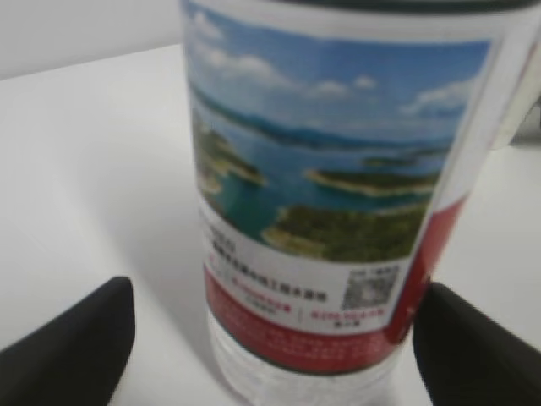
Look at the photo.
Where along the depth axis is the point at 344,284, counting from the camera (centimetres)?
7.7 centimetres.

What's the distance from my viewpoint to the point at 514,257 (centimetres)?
17.3 centimetres.

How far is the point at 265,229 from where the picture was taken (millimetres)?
72 millimetres.

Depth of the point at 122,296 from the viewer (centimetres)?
10.9 centimetres.

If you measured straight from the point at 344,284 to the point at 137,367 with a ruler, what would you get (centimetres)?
8.7 centimetres.

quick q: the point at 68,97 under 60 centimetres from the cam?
Yes.

